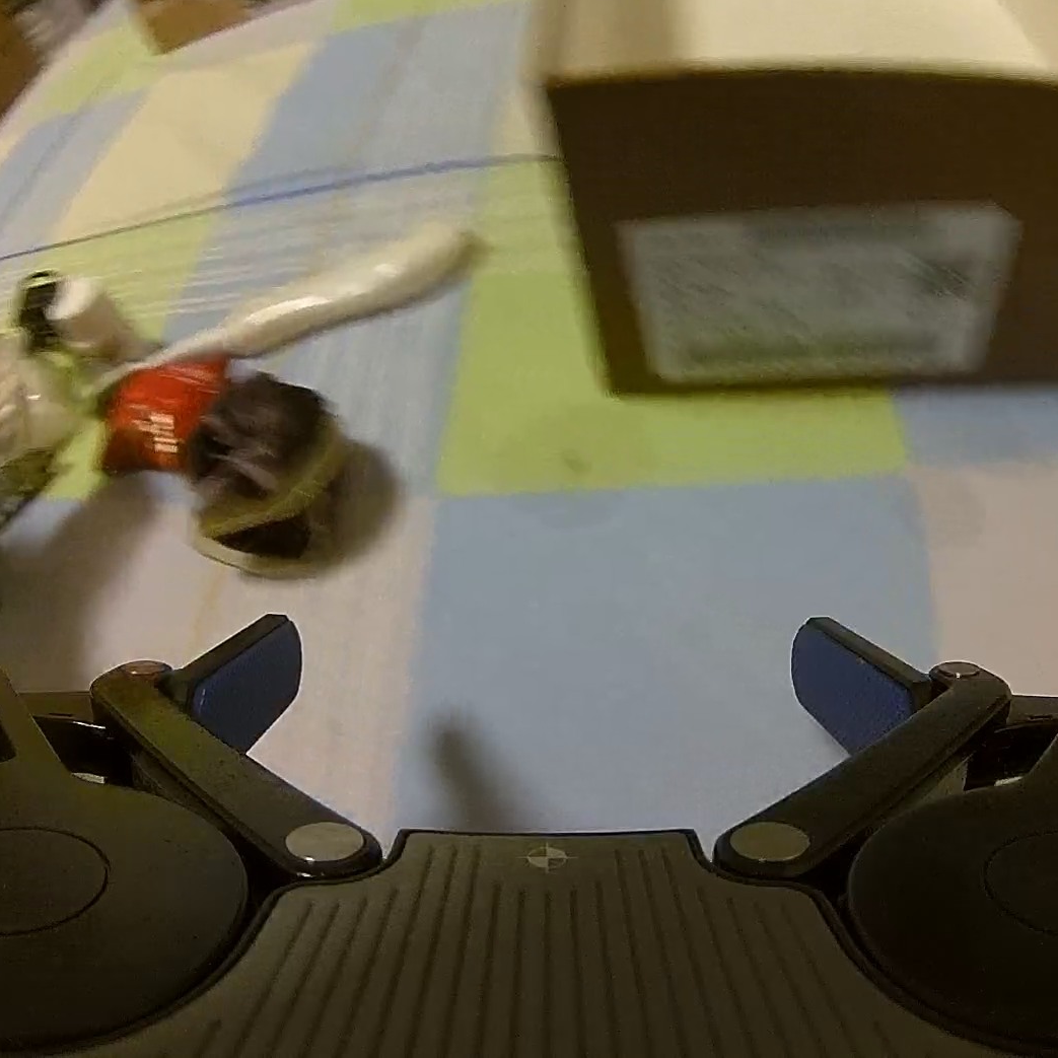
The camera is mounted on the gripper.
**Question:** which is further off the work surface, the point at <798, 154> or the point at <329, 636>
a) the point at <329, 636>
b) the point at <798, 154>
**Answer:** b)

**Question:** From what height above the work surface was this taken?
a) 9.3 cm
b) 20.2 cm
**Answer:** b)

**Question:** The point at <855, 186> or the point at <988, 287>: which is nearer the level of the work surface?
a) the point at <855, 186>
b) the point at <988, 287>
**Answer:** b)

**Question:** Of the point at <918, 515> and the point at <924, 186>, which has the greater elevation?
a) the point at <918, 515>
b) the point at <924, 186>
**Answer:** b)

